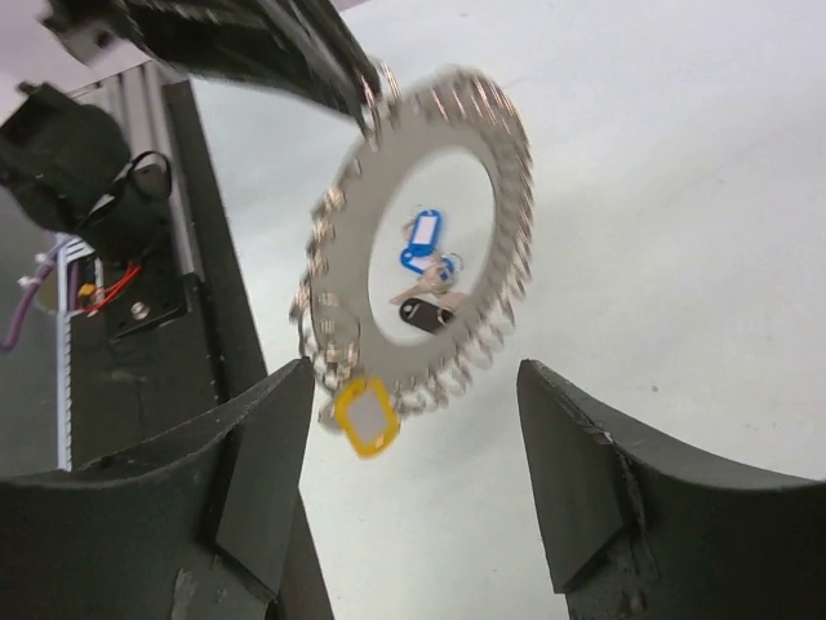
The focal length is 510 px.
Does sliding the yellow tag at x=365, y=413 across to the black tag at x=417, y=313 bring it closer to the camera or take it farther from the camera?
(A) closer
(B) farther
(B)
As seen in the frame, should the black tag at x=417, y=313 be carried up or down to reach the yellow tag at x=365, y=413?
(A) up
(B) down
(B)
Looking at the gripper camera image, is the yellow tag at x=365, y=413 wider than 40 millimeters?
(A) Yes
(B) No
(B)
